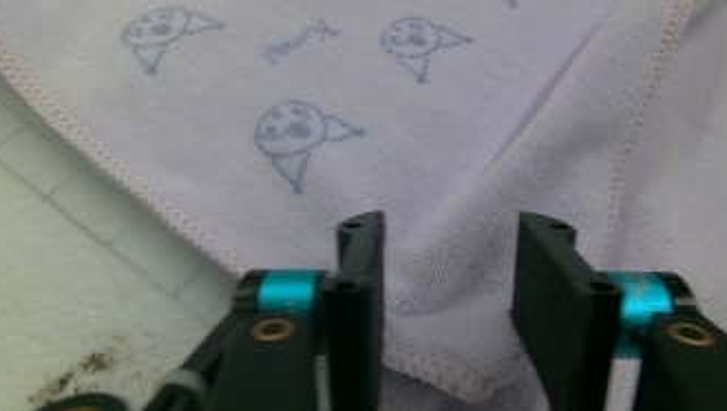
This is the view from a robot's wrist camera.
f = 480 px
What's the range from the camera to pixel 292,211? 11.6 cm
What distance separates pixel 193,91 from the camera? 13.9 cm
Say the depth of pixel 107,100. 13.5 cm
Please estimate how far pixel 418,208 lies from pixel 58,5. 12.7 cm
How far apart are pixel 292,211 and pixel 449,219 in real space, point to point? 3.7 cm
